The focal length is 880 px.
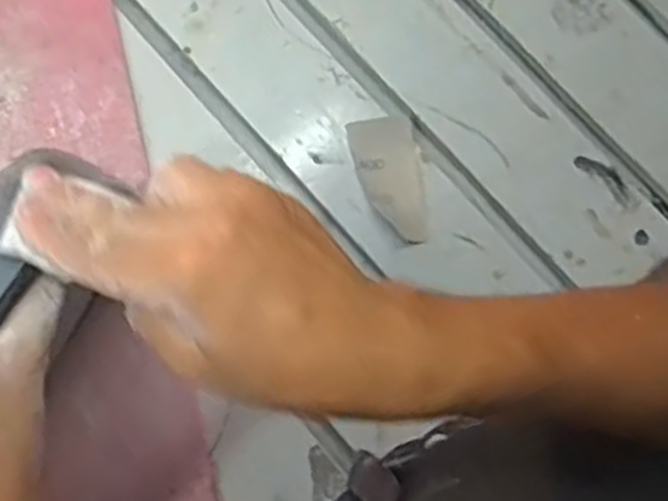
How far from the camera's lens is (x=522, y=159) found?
69.0 centimetres

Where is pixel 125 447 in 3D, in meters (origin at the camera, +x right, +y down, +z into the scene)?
(-0.151, 0.141, 0.632)

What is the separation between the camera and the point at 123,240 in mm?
344

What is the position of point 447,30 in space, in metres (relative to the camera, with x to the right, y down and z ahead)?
(0.089, -0.177, 0.701)

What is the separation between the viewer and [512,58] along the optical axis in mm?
699

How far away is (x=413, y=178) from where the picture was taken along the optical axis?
26.78 inches

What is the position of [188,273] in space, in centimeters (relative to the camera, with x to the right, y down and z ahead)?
(-5.5, 0.8, 32.4)

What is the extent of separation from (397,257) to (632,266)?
17.6 cm

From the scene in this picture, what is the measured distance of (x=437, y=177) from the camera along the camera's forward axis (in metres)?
0.685

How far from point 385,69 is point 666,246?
0.252 metres

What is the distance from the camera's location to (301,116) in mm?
680

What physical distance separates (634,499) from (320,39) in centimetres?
43.4

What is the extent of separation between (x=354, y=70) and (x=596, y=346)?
0.372 m

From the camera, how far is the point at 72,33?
663mm

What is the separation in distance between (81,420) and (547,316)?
37.9cm

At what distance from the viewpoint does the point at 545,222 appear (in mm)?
688

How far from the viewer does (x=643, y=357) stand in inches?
15.27
